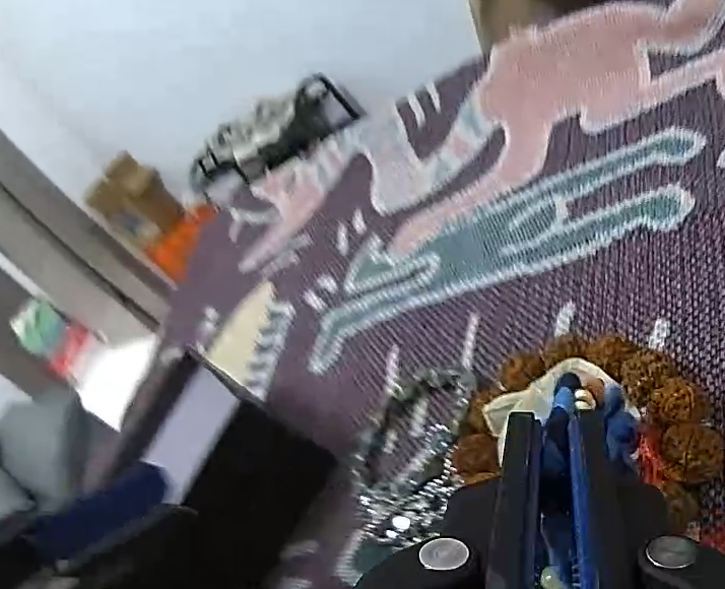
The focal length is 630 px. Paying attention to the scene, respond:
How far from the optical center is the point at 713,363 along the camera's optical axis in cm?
18.3

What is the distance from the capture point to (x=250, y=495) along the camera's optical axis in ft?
0.892

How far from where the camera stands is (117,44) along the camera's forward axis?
2055mm

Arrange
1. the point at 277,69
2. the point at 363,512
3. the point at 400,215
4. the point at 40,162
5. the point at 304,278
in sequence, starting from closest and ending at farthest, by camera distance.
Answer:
the point at 363,512 → the point at 400,215 → the point at 304,278 → the point at 277,69 → the point at 40,162

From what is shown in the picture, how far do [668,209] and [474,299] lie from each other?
10.0cm

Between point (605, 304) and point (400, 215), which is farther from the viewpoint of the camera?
point (400, 215)

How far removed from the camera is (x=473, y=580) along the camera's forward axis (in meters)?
0.077

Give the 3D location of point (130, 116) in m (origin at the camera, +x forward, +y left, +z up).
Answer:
(2.323, 0.964, 0.675)

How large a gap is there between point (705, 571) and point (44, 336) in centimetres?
392.6

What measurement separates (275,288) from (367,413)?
18.5cm

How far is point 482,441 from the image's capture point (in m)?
0.215

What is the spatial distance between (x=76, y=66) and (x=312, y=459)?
2413 mm

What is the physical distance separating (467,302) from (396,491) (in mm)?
96

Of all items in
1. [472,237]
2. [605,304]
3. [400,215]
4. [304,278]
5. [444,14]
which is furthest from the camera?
[444,14]

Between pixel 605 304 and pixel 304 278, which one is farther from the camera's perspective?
pixel 304 278

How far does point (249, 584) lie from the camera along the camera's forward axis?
0.906ft

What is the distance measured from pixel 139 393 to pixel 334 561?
1.048 feet

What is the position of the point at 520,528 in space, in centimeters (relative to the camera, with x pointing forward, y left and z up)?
(8.5, -2.2, -3.5)

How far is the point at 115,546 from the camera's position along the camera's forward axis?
0.163 metres

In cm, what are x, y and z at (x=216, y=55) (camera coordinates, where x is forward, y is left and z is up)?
(198.3, 53.2, 78.1)

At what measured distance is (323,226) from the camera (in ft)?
1.540

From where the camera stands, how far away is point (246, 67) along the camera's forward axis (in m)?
1.994
